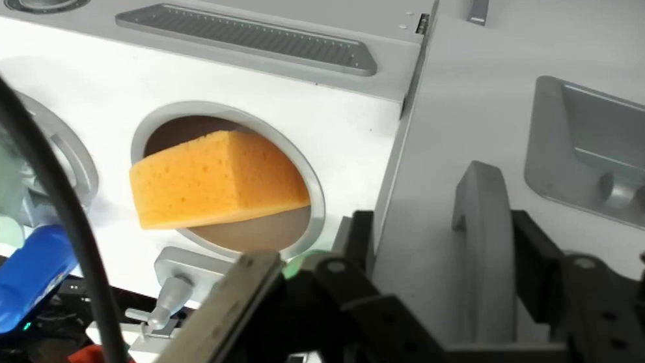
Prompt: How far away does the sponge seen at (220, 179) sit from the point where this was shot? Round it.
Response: approximately 32 cm

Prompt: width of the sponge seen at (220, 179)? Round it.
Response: approximately 6 cm

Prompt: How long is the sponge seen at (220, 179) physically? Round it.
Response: approximately 12 cm

